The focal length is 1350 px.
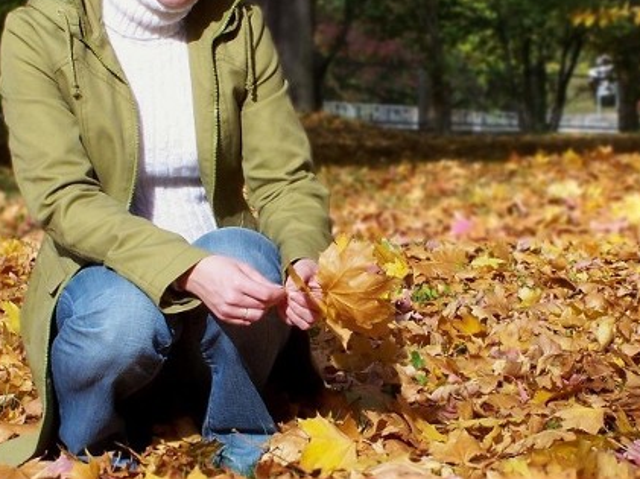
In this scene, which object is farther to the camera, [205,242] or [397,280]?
[397,280]

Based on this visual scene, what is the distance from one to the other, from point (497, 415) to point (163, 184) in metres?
1.01

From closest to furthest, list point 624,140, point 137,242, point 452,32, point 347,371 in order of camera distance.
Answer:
1. point 137,242
2. point 347,371
3. point 624,140
4. point 452,32

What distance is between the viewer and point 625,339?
3.92m

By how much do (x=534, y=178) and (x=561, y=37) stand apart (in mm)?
22437

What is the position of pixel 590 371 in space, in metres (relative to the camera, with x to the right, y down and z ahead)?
(0.72, 0.35, 3.57)

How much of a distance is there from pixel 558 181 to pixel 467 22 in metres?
22.6

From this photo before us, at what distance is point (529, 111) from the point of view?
1341 inches

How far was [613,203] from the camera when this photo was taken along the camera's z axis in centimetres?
787

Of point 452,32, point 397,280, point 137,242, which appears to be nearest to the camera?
point 137,242

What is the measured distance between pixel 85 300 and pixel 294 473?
584 mm

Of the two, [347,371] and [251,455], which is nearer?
[251,455]

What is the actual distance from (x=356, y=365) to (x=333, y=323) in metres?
1.13

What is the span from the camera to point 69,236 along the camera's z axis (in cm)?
276

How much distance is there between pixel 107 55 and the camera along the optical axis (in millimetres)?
2932

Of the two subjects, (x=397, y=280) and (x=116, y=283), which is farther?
(x=397, y=280)

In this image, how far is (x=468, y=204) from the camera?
8288 mm

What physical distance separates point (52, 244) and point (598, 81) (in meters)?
31.4

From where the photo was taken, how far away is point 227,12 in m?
3.03

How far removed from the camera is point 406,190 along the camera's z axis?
9576 mm

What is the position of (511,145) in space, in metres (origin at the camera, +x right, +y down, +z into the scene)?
(2.45, -1.21, 17.17)

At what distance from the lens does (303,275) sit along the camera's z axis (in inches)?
108

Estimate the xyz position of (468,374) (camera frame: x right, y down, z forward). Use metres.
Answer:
(0.41, 0.37, 3.71)
